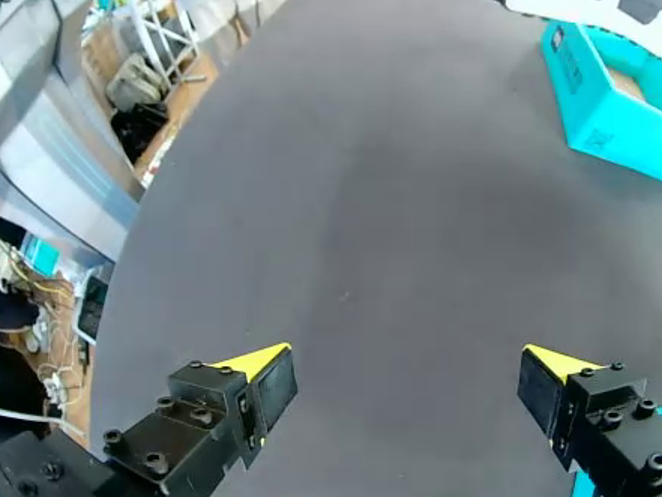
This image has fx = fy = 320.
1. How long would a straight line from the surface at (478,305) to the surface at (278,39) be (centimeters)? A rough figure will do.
62 centimetres
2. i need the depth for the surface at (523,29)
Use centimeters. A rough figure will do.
52 centimetres
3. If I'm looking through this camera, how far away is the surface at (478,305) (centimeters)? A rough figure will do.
31 centimetres
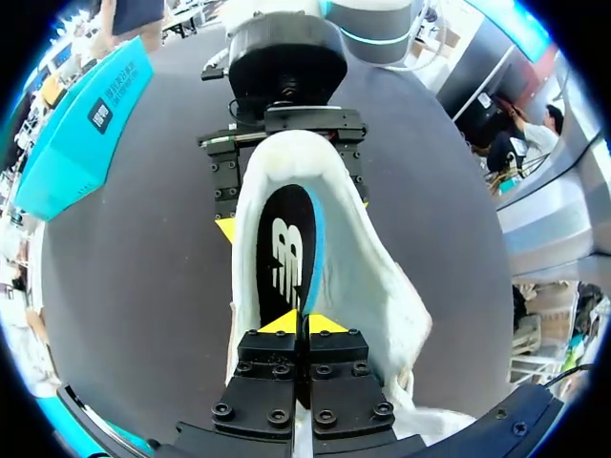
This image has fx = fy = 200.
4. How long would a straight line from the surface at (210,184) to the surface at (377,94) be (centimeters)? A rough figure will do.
30 centimetres
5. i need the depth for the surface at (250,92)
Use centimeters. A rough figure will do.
10 centimetres
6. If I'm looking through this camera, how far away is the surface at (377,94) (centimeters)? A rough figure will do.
27 centimetres
